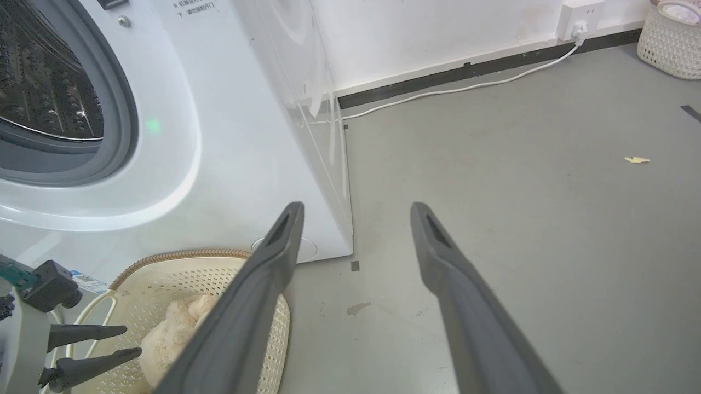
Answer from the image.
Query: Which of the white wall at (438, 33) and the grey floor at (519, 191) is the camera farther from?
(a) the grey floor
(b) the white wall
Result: (b)
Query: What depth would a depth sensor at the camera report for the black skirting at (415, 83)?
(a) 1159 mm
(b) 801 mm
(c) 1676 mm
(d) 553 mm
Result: (b)
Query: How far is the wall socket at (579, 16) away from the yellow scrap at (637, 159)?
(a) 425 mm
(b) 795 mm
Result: (a)
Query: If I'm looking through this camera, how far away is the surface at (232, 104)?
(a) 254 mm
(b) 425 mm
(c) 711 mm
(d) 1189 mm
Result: (a)
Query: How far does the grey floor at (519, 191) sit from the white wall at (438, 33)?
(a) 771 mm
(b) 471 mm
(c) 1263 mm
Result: (b)
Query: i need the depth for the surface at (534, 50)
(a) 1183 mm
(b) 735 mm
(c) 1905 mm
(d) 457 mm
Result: (b)
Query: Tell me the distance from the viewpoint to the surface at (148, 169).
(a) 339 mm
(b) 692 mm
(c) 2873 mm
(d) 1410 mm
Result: (a)
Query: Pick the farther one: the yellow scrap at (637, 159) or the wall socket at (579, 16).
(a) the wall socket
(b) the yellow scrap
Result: (a)
